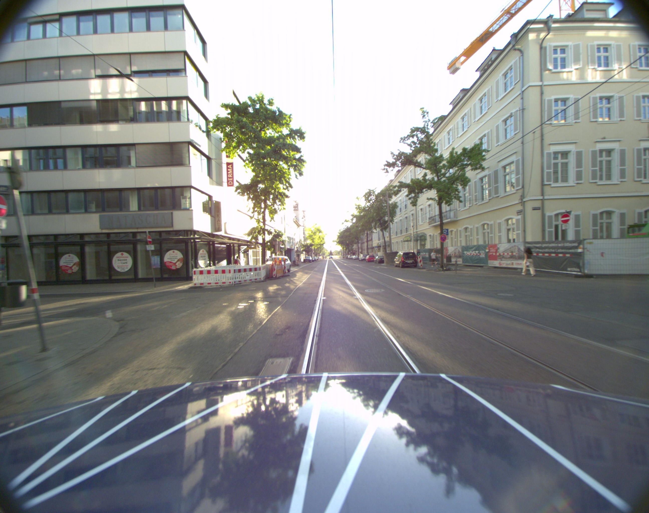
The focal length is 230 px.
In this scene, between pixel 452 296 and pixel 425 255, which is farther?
pixel 425 255

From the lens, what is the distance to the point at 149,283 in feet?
53.4

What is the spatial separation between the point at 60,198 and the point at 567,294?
102 feet

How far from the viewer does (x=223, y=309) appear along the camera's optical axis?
7734 millimetres

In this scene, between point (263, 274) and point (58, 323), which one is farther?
point (263, 274)

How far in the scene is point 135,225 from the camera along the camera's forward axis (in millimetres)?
15632

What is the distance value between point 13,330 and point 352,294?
33.8ft

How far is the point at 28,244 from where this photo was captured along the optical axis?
1453cm

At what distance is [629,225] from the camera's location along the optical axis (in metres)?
15.1

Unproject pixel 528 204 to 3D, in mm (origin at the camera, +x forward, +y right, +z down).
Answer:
(15463, 13737, -3687)

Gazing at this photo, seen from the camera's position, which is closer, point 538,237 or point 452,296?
point 452,296

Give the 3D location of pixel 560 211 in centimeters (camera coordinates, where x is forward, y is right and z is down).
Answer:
(1516, 1566, -315)

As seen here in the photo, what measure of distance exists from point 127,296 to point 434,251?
28.4m

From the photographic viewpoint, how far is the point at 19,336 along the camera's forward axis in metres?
5.64

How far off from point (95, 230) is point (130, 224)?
2.66 m

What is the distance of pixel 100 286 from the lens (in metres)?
16.1

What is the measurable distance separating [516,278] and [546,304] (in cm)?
776

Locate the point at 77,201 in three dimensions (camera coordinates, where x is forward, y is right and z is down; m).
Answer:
(16.01, -17.44, -4.02)

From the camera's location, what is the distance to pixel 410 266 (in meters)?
27.1

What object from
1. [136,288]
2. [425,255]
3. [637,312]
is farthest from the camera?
[425,255]

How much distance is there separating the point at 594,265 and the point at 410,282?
8.88 metres

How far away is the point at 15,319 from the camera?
25.3 feet

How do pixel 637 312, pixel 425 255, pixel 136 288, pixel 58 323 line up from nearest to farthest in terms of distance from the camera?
1. pixel 637 312
2. pixel 58 323
3. pixel 136 288
4. pixel 425 255
